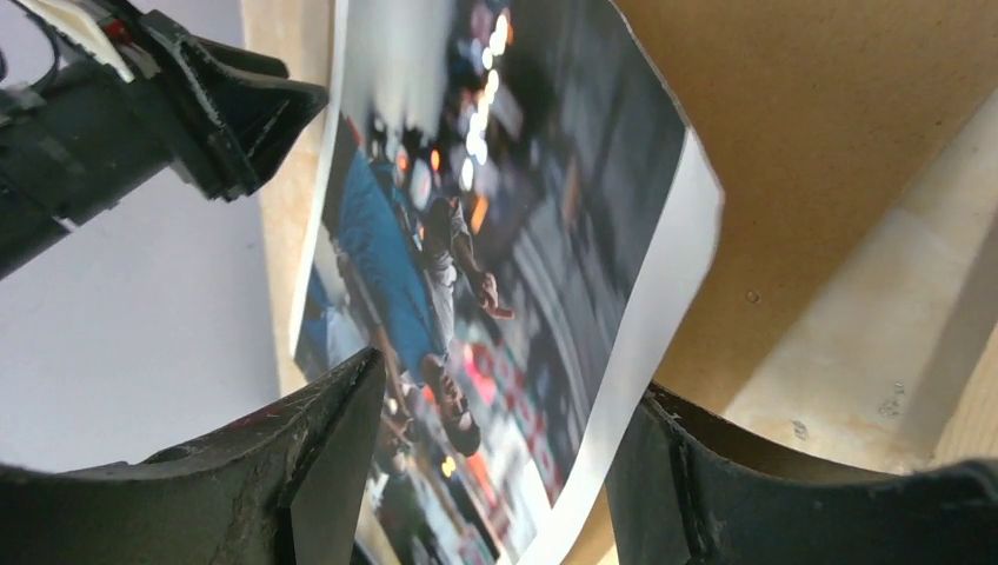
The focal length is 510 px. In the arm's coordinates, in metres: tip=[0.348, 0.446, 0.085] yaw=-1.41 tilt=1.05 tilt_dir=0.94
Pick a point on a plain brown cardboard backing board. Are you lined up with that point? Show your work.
Plain brown cardboard backing board: pixel (824, 141)
Going straight down, the gripper lands at: (605, 324)
Error right in the image: about 0.061 m
Error up in the image: about 0.060 m
Image right, in the arm's axes = (cos(yaw), sin(yaw)) = (cos(-1.41), sin(-1.41)) = (0.160, -0.987)
Image up, in the arm's axes = (-sin(yaw), cos(yaw)) = (0.987, 0.160)
Move = error right * image right + error up * image up = 0.061 * (0.160, -0.987) + 0.060 * (0.987, 0.160) = (0.069, -0.051) m
Goal = tip + move = (0.348, 0.446) + (0.069, -0.051) = (0.417, 0.395) m
Length of the move = sqrt(0.069^2 + (-0.051)^2) = 0.086 m
Lined up (within 0.02 m)? 0.086 >= 0.02, so no
